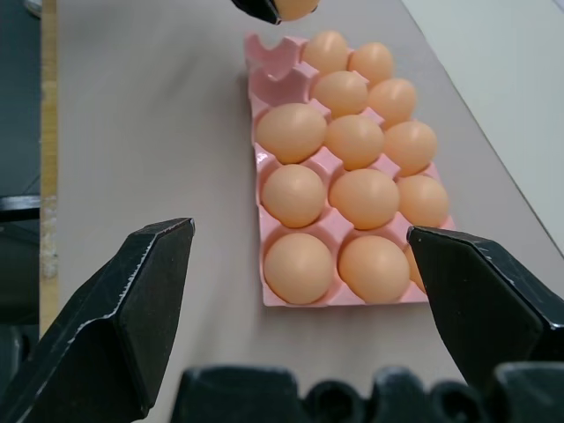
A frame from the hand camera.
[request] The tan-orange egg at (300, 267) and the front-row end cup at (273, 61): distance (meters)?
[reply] ~0.198 meters
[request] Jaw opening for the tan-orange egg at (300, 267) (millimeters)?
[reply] ~40 millimeters
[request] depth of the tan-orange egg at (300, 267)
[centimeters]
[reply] ~18.2 centimeters
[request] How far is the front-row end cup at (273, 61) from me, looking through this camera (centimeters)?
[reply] ~30.0 centimeters
